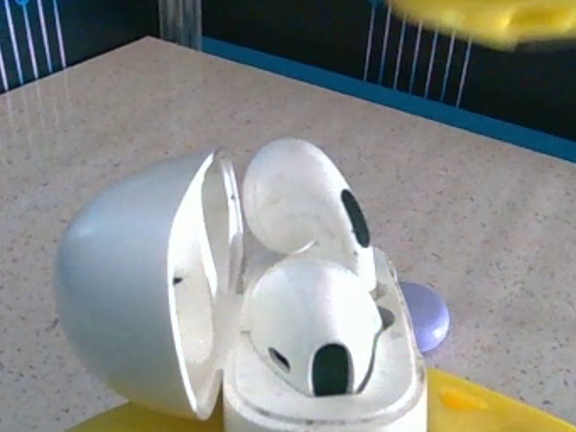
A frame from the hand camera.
the spot at pixel (26, 345) to the spot at pixel (227, 252) depth separation: 30.5 cm
camera-nearest of the spot at pixel (559, 238) and the spot at pixel (288, 326): The spot at pixel (288, 326)
distance from camera to the spot at pixel (73, 159): 55.4 cm
sensor-to-spot at pixel (527, 184) distance: 55.1 cm
